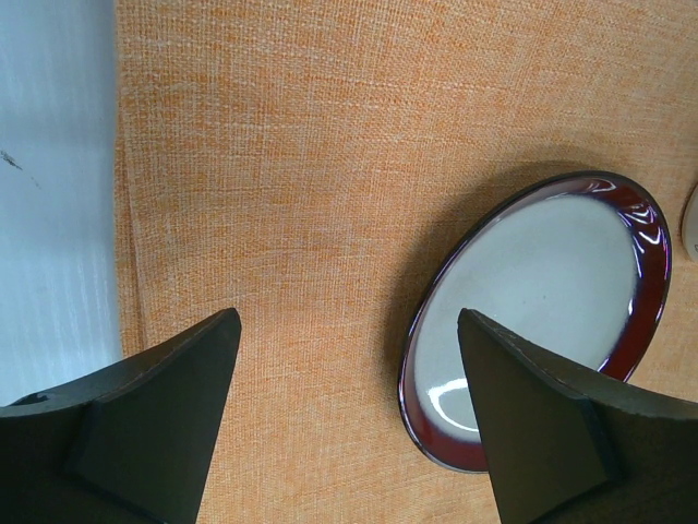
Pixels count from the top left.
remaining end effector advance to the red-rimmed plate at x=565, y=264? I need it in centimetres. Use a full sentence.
Measured along the approach axis, the fingertips are short of the red-rimmed plate at x=565, y=264 by 8.6 cm.
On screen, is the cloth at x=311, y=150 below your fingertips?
No.
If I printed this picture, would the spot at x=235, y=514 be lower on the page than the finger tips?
Yes.
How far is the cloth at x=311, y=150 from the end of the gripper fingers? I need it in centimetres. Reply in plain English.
Straight-line range from the fingertips to the cloth at x=311, y=150: 7.4 cm.
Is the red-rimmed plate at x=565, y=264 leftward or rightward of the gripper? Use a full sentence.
The lateral correction needed for the red-rimmed plate at x=565, y=264 is to the right.
